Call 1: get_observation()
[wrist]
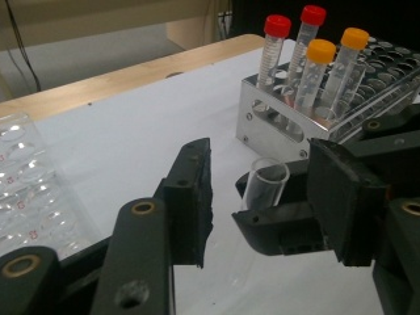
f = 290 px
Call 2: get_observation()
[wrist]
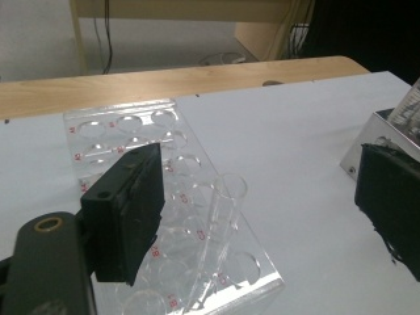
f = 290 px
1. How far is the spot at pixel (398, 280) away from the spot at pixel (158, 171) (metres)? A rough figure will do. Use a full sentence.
The estimated distance from the spot at pixel (158, 171) to the spot at pixel (398, 280) is 0.23 m.
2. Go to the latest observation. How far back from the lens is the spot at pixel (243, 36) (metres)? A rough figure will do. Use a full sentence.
Looking through the camera, the spot at pixel (243, 36) is about 2.20 m away.
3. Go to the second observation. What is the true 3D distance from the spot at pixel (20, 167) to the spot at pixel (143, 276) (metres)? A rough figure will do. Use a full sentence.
The segment joining the spot at pixel (20, 167) and the spot at pixel (143, 276) has a length of 0.18 m.
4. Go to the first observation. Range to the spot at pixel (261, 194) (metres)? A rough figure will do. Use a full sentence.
The scene depth at the spot at pixel (261, 194) is 0.13 m.
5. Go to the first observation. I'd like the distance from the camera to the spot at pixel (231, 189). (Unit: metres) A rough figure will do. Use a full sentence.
The camera is separated from the spot at pixel (231, 189) by 0.27 m.
